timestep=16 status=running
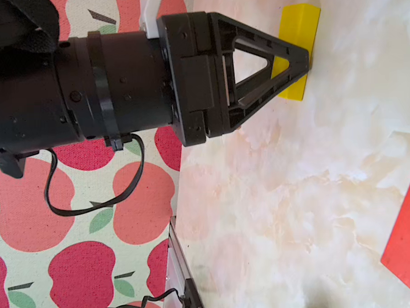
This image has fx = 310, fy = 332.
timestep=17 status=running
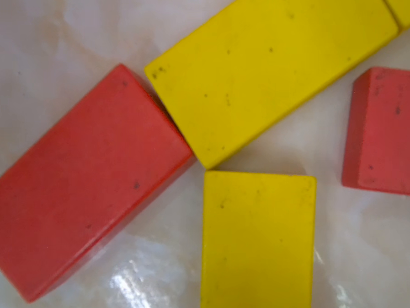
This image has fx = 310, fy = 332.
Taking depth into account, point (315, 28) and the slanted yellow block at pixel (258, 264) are 6.0 centimetres apart.
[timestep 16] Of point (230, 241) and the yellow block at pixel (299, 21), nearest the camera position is the yellow block at pixel (299, 21).
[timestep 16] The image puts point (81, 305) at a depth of 74.0 centimetres.
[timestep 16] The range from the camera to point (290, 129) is 24.4 centimetres.
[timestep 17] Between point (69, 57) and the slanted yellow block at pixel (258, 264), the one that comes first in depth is the slanted yellow block at pixel (258, 264).
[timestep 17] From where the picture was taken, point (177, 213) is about 9.9 centimetres away.
